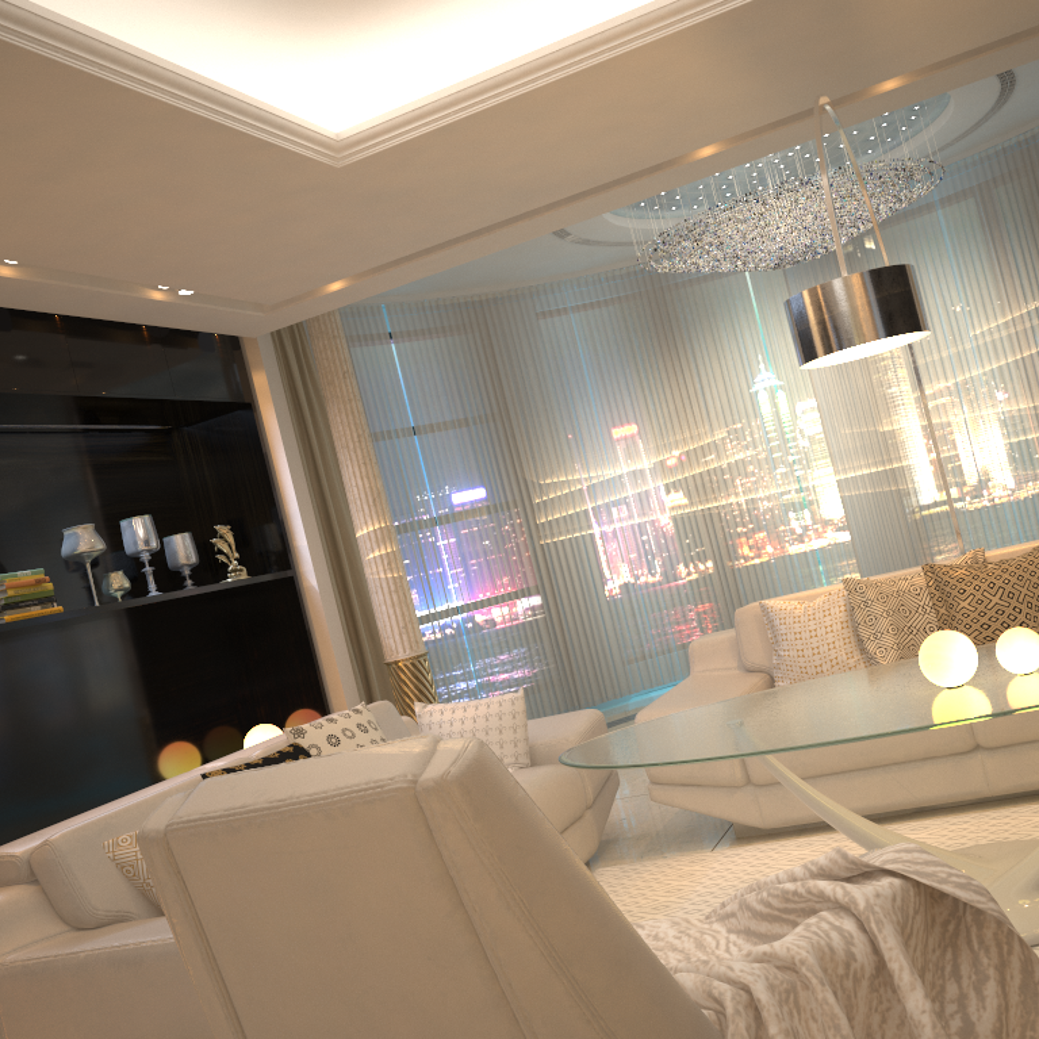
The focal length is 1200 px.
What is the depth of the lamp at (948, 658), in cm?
303.4
